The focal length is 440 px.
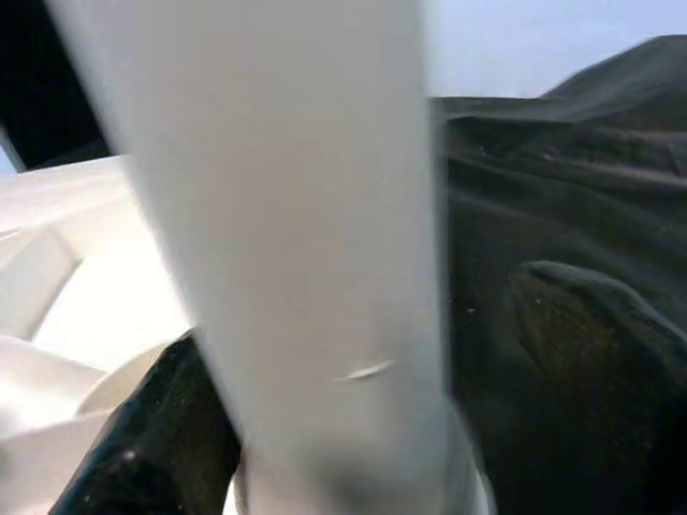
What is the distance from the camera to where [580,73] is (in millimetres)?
458

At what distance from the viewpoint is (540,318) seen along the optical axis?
83 mm

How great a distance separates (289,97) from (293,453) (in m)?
0.051

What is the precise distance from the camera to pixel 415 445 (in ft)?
0.218

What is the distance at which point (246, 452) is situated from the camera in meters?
0.071

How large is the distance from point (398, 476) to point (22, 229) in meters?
0.288

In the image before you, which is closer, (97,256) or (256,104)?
(256,104)

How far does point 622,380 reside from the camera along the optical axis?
2.60 inches

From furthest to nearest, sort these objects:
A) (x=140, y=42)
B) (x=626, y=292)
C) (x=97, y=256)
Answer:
(x=97, y=256) → (x=626, y=292) → (x=140, y=42)

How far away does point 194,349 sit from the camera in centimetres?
6.9

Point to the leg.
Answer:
(310,267)

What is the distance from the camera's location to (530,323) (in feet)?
0.283

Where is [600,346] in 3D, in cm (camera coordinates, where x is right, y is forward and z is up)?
(4.2, 7.1, -1.5)

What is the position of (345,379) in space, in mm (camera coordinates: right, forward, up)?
(0, 62, -18)

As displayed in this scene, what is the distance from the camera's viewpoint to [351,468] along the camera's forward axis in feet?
0.210

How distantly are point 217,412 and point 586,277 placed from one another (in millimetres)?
69

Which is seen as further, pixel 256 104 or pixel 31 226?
pixel 31 226

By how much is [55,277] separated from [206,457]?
0.226 meters
